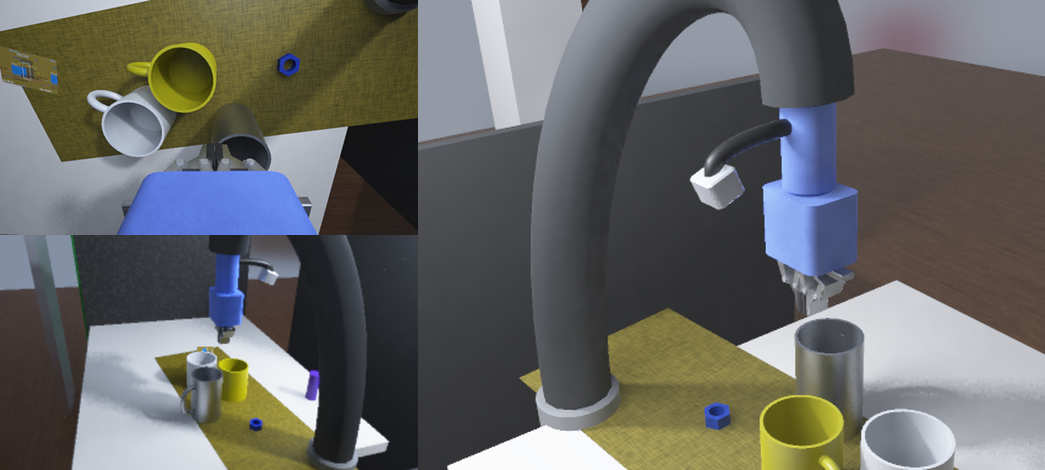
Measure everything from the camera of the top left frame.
Query: Give me the in-plane correction for aiming the gripper at the nut at (292,68).
A: 10.8 cm to the left; 4.3 cm down B: 10.8 cm to the right; 4.3 cm up C: 10.8 cm to the left; 4.3 cm up D: 10.8 cm to the right; 4.3 cm down
Result: B
Query: How far forward along the tool axis does the card at (28,70) sit relative to the gripper's fingertips?
A: 9.2 cm B: 16.9 cm
Result: B
Query: In this image, how far are the gripper's fingertips from the mug at (240,125)?
A: 4.4 cm B: 1.2 cm C: 2.3 cm D: 8.4 cm
Result: D
Query: How far does the card at (28,70) sit to either side of the jaws?
A: 28.0 cm to the left B: 28.0 cm to the right
Result: A
